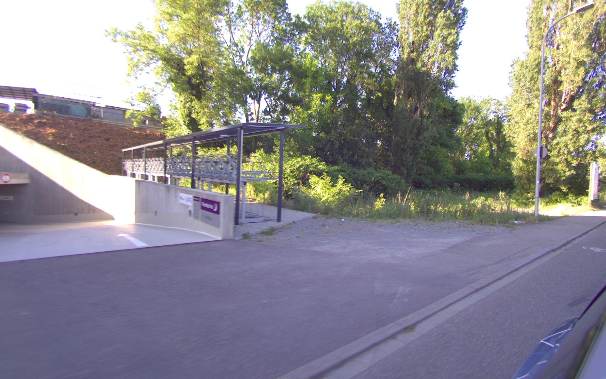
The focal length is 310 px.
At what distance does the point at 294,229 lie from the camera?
9096 mm

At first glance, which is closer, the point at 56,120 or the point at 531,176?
the point at 531,176

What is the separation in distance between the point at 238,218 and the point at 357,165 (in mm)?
26124

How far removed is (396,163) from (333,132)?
9674mm

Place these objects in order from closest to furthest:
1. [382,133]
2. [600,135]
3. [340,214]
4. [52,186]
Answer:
[340,214], [52,186], [600,135], [382,133]

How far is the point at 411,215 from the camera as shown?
43.9ft

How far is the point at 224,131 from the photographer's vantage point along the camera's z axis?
1184 centimetres

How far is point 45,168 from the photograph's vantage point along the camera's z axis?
854 inches

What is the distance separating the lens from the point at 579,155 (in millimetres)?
24078

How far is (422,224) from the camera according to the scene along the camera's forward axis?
11308 mm

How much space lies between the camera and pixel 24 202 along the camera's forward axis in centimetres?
2200

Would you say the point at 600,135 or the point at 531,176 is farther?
the point at 531,176

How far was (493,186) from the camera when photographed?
1885 inches

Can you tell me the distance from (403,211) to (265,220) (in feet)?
20.9

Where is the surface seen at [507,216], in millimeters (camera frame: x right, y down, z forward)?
(8597, 1222, 12879)

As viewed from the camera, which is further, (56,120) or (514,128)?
(56,120)

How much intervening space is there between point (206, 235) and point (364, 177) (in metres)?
22.3

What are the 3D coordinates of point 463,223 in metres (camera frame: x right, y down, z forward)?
(5.75, 1.28, 10.95)

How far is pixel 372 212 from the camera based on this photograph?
13.2 meters

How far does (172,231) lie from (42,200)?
64.5ft

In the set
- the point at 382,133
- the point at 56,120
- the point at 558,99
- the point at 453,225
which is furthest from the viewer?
the point at 382,133

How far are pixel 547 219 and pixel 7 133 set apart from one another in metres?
33.0

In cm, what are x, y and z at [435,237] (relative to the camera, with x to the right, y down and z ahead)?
(380, 137, 873)
